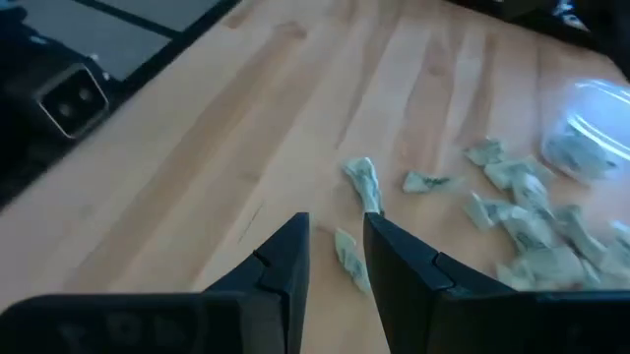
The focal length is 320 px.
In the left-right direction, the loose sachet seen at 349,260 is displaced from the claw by 1.5 cm right.
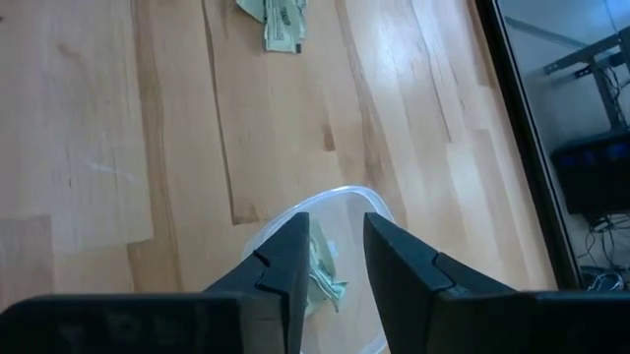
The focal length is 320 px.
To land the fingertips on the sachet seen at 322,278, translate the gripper 0.4 cm left, 8.5 cm down and 8.2 cm forward.
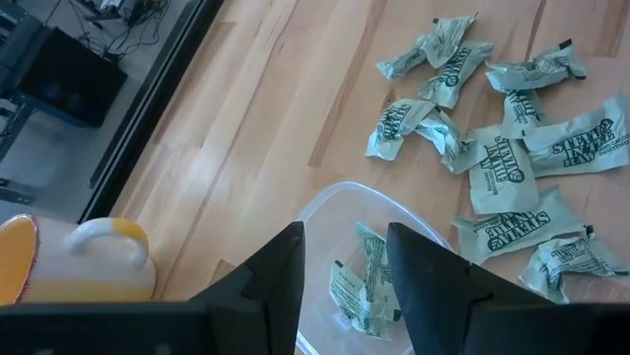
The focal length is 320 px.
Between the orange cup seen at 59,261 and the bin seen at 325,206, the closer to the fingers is the bin.
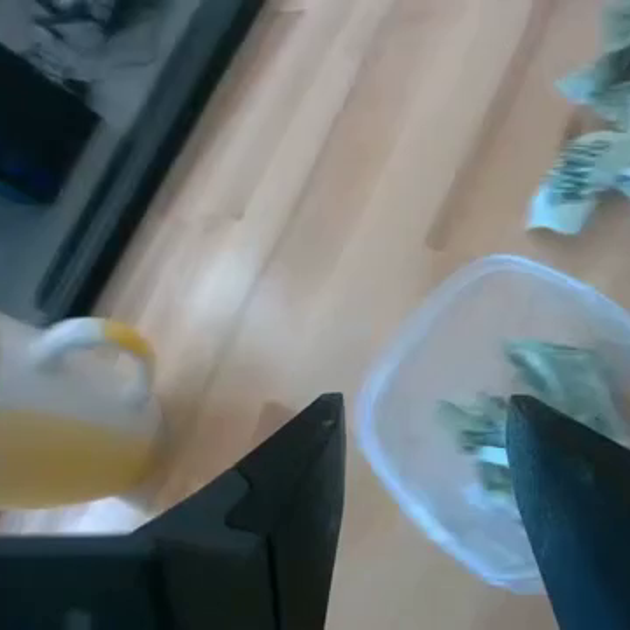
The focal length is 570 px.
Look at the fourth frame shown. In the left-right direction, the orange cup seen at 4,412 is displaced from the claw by 15.9 cm left.
